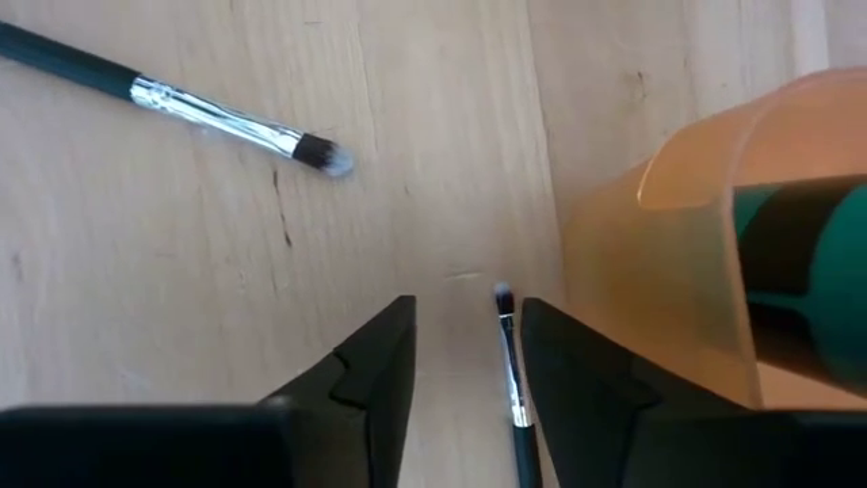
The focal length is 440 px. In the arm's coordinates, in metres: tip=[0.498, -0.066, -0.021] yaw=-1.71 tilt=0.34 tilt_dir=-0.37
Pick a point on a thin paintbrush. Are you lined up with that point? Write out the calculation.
Thin paintbrush: pixel (29, 48)
Where the gripper would land: (473, 315)
Error right in the picture ≈ -0.092 m
Error up in the picture ≈ 0.057 m
Picture right, in the arm's axes = (cos(yaw), sin(yaw)) = (cos(-1.71), sin(-1.71)) = (-0.139, -0.990)
Picture up, in the arm's axes = (-sin(yaw), cos(yaw)) = (0.990, -0.139)
Move = error right × picture right + error up × picture up = -0.092 × (-0.139, -0.990) + 0.057 × (0.990, -0.139) = (0.069, 0.083) m
New position = tip + move = (0.498, -0.066) + (0.069, 0.083) = (0.567, 0.017) m
Length of the move = √(0.069² + 0.083²) = 0.108 m
Lined up (within 0.02 m)? 0.108 ≥ 0.02, so no
